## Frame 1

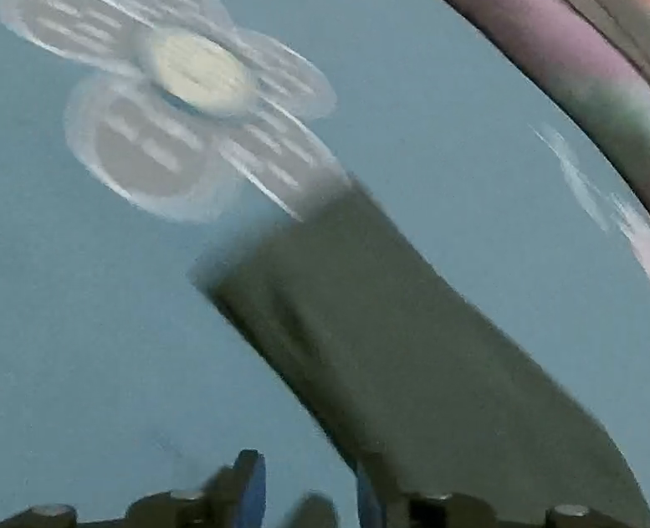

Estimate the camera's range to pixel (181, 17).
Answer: 11.4 in, roughly.
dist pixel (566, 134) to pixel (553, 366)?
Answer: Somewhere around 14.1 in.
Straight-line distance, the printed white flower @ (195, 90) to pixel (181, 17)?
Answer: Just about 2.3 in.
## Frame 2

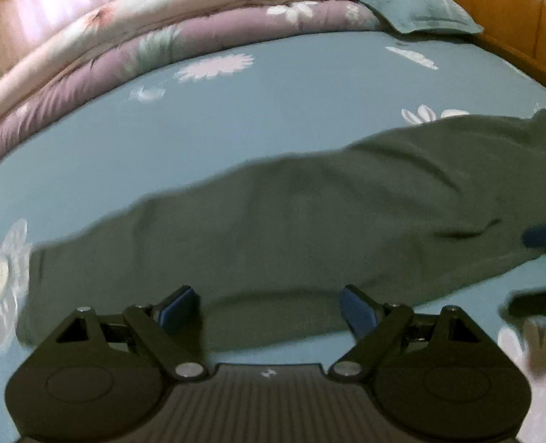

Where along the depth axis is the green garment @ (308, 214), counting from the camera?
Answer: About 7.3 in.
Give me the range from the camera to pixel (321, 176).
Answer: 8.2 in or so.
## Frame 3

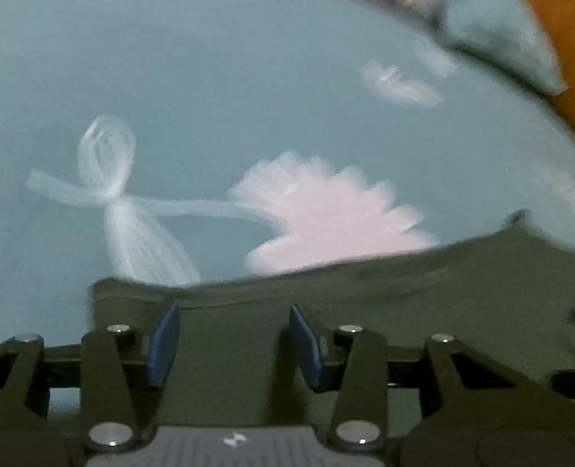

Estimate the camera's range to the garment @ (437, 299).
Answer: It's roughly 9.7 in from the lens.
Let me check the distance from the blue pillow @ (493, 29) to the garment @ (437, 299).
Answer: roughly 33.5 in
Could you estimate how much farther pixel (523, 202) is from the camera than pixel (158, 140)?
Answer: The gap is 8.0 in.
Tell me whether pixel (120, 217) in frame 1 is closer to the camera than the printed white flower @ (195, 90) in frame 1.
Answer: Yes
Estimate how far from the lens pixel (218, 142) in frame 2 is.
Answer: It's about 10.4 in away.
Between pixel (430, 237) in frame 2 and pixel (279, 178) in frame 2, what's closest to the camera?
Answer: It's pixel (430, 237) in frame 2.
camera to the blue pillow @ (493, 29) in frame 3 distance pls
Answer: Depth: 31.8 in.
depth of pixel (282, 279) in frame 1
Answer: 8.8 in from the camera.
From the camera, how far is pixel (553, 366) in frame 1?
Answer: I'd estimate 12.3 in.
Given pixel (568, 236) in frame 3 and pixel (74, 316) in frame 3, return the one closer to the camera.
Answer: The closer one is pixel (74, 316) in frame 3.
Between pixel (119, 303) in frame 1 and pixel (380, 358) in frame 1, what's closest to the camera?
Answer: Pixel (119, 303) in frame 1 is nearer the lens.
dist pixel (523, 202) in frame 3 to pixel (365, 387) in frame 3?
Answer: About 17.9 in, straight-line.
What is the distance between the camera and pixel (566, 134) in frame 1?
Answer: 23.3 in or so.
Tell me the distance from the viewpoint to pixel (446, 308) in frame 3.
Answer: Estimated at 9.5 in.
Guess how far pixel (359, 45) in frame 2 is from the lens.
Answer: It's 18.5 in away.
